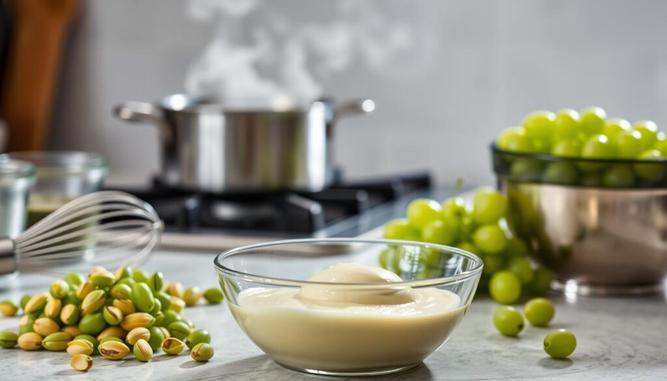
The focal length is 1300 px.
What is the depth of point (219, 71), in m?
1.902
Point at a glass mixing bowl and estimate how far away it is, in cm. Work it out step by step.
Location: (335, 322)
Opposite edges: (227, 300), (469, 304)
Size in pixels = sqrt((469 - 227)^2 + (304 - 300)^2) = 242 px
Physical size ≈ 16.7 cm
Depth = focal length * physical size / size in pixels = 1300 * 16.7 / 242 = 89.7 cm
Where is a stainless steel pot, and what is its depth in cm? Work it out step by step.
Location: (242, 144)
Opposite edges: (114, 112), (332, 148)
Size in pixels = sqrt((332 - 114)^2 + (148 - 112)^2) = 221 px
Physical size ≈ 25.3 cm
Depth = focal length * physical size / size in pixels = 1300 * 25.3 / 221 = 148.8 cm
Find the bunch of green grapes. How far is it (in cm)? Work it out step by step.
Location: (473, 239)
Opposite edges: (408, 208), (550, 281)
Size in pixels = sqrt((550 - 408)^2 + (281 - 208)^2) = 160 px
Physical size ≈ 14.1 cm
Depth = focal length * physical size / size in pixels = 1300 * 14.1 / 160 = 114.6 cm
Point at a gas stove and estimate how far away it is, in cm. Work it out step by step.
Location: (280, 213)
Opposite edges: (128, 191), (429, 191)
Size in pixels = 429 - 128 = 301 px
Physical size ≈ 34.8 cm
Depth = focal length * physical size / size in pixels = 1300 * 34.8 / 301 = 150.3 cm
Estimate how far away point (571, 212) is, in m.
1.130
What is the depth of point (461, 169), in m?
1.894
